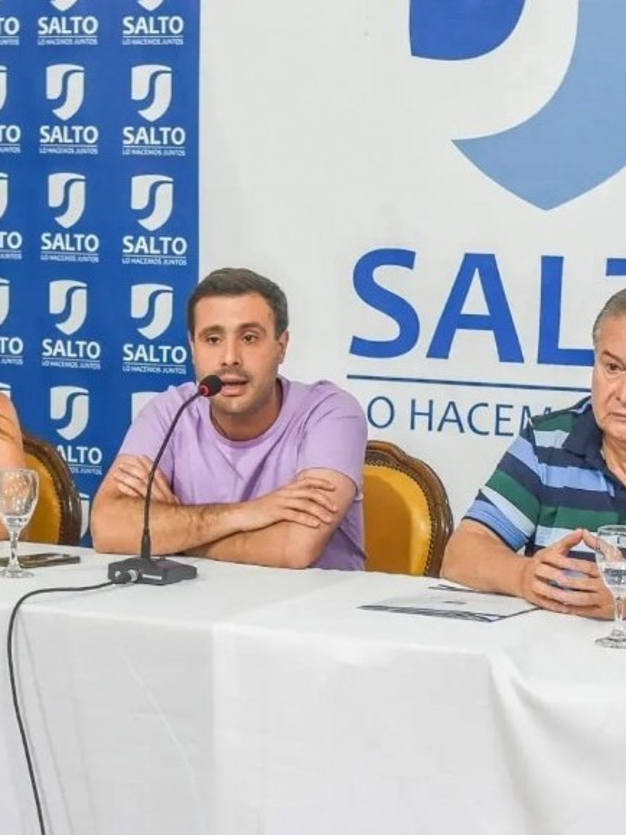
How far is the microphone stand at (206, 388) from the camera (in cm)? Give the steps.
Endpoints: (201, 379), (173, 583)
Real span ≈ 33.5 cm
Span in the image = √((201 − 173)² + (583 − 379)²) = 206 px
Focal length ≈ 1620 px
Depth = focal length × real span ÷ span in the image = 1620 × 33.5 ÷ 206 = 263.4 cm
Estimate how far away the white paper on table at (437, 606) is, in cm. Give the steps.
Endpoints: (360, 606), (536, 609)
Real span ≈ 27.0 cm
Span in the image = √((536 − 360)² + (609 − 606)²) = 176 px
Depth = focal length × real span ÷ span in the image = 1620 × 27.0 ÷ 176 = 248.5 cm
